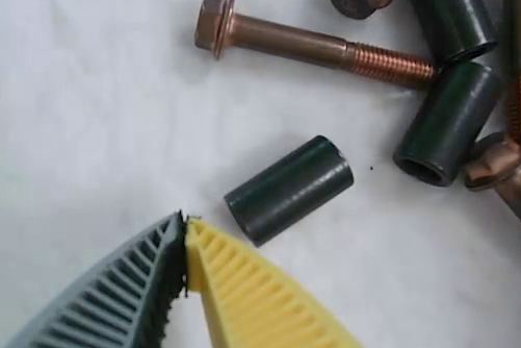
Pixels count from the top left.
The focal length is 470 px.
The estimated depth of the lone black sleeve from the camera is 13.6 cm.
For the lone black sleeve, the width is 1.8 cm.
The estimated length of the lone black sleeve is 3.7 cm.
